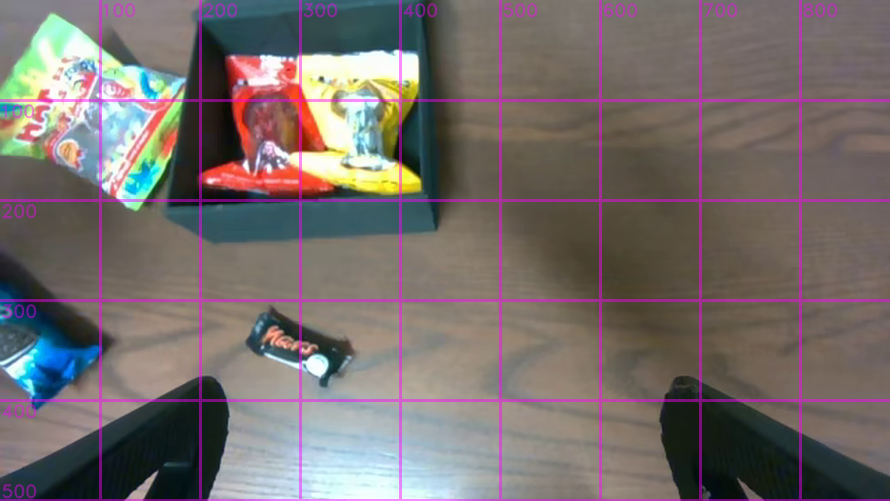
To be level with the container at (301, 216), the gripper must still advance 25.6 centimetres.
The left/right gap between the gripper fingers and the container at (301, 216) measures 11.0 centimetres left.
